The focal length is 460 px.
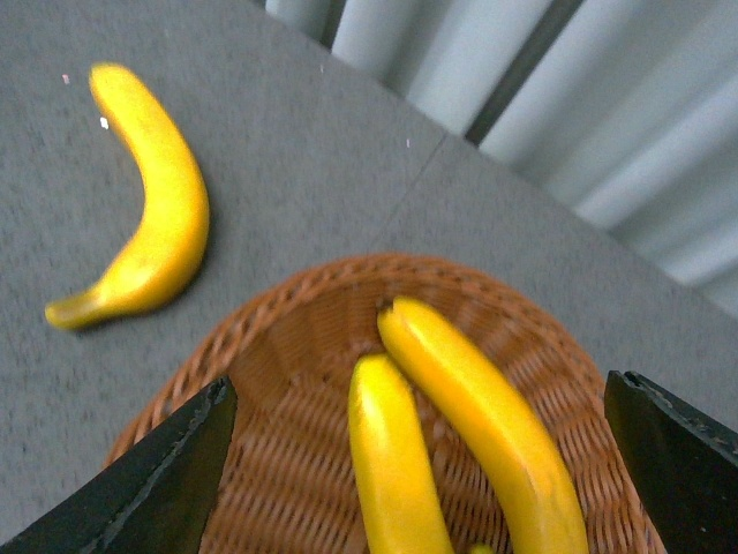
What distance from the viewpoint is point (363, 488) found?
210 millimetres

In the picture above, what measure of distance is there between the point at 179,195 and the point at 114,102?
8.5 cm

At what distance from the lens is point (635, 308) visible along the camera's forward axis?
409 mm

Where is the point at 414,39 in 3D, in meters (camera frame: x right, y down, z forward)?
(0.043, -0.230, 0.433)

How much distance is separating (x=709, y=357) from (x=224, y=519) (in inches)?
16.80

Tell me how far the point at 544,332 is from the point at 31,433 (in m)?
0.28

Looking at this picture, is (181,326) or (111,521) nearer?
(111,521)

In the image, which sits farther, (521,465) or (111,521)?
(521,465)

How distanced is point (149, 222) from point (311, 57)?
0.828 ft

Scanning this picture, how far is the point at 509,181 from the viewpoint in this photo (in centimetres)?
43.2

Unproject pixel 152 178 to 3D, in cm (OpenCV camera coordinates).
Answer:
(-12.9, -6.2, 27.2)

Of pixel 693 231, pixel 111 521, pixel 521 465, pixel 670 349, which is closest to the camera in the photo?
pixel 111 521

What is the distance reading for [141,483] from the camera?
68 millimetres

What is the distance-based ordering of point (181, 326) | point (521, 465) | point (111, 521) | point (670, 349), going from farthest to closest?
point (670, 349)
point (181, 326)
point (521, 465)
point (111, 521)

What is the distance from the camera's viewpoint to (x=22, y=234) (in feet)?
0.87

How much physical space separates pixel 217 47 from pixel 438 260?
283 millimetres

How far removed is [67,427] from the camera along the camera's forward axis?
22.9cm

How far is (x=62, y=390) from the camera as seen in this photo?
0.24m

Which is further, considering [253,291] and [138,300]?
[253,291]

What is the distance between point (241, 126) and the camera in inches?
14.08

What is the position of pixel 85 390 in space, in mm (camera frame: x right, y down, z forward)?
(-149, 57, 239)

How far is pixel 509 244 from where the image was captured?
0.39 metres

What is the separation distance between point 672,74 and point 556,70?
88mm
